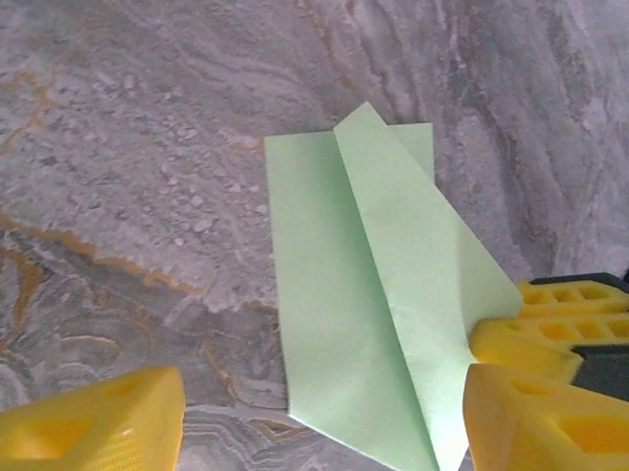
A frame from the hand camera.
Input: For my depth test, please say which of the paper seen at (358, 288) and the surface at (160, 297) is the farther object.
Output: paper seen at (358, 288)
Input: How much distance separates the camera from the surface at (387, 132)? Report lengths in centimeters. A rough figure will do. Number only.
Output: 18
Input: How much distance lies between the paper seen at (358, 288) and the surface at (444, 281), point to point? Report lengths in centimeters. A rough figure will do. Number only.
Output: 3
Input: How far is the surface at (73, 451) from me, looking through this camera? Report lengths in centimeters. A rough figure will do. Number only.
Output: 6
